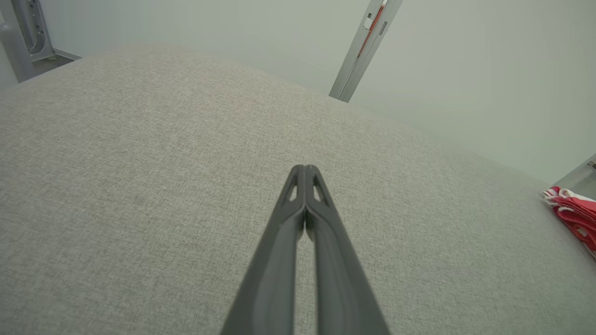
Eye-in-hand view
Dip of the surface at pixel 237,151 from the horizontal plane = 0°
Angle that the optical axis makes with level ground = 43°
